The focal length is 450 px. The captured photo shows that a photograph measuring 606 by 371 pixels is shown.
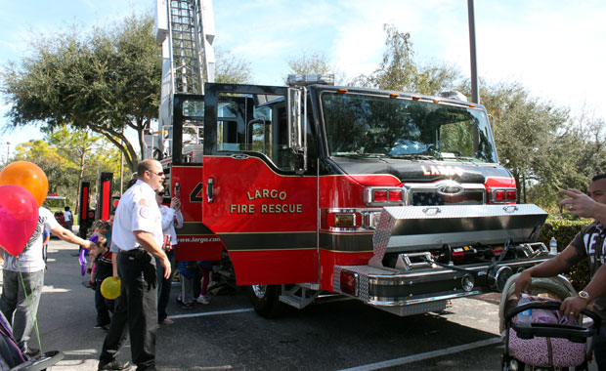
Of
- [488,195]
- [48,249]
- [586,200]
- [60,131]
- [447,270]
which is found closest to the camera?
[586,200]

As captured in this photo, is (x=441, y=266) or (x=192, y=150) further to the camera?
(x=192, y=150)

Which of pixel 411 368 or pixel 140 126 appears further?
pixel 140 126

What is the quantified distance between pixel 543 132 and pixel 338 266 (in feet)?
55.0

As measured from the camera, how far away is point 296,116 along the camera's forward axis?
178 inches

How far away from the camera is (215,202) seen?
16.3 feet

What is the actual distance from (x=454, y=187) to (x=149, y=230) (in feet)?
10.0

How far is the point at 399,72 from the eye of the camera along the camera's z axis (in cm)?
1282

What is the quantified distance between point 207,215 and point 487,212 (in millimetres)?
3040

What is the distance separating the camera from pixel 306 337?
514cm

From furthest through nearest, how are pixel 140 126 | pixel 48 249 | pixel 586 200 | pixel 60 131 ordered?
pixel 60 131
pixel 140 126
pixel 48 249
pixel 586 200

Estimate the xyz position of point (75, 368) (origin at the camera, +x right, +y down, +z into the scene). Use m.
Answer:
(-2.19, 1.76, 4.29)

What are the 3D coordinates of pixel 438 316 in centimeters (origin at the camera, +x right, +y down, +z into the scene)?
(180, 175, 593)

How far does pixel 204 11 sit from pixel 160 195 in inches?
241

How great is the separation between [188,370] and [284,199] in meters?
1.95

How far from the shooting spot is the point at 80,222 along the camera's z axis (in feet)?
42.5

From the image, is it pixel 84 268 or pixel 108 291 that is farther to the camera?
pixel 84 268

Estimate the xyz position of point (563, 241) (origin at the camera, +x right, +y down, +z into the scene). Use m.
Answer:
(4.55, 0.98, 7.78)

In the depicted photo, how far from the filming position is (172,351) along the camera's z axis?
471 cm

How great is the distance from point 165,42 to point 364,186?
803 cm

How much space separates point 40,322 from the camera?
19.2ft

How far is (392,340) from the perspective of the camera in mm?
5035

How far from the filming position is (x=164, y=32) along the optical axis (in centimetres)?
1052
